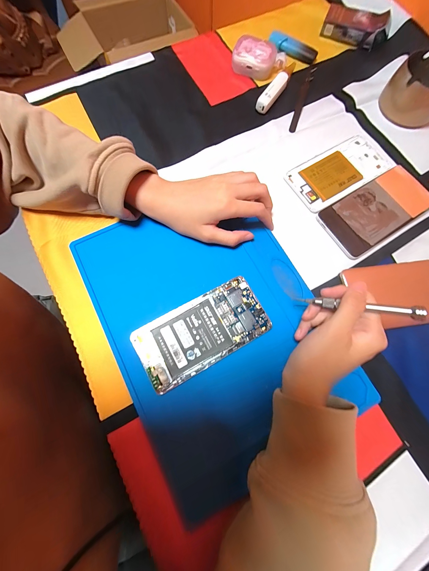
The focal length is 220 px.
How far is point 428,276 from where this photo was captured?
0.265 meters

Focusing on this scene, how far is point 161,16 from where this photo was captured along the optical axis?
739mm

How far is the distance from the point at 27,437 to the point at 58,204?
0.260m

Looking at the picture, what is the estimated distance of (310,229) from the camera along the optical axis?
28.6 cm

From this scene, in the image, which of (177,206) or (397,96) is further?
(397,96)

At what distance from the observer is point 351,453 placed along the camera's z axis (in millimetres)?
171

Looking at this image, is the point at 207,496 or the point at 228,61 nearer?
the point at 207,496

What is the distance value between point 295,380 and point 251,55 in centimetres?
46.3

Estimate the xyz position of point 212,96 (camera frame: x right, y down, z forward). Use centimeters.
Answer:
(-0.4, -29.6, 34.3)

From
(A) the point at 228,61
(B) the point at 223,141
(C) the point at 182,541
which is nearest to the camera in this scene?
(C) the point at 182,541

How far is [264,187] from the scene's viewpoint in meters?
0.246

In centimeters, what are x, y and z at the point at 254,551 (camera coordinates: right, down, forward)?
(3.0, 20.2, 16.5)

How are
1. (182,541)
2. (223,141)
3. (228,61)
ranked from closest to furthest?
(182,541), (223,141), (228,61)

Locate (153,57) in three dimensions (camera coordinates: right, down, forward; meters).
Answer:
(-0.100, -0.373, 0.358)

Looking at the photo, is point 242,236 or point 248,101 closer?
point 242,236

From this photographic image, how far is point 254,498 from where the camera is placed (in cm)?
17.8

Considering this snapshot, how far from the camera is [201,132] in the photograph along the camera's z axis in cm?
31.1

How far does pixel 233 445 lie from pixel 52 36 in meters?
1.313

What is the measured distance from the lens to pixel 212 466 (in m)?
0.212

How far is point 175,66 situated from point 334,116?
0.881 ft

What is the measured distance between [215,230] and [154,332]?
0.434 ft

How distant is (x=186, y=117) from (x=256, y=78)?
141 millimetres

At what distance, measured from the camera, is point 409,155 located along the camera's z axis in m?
0.325
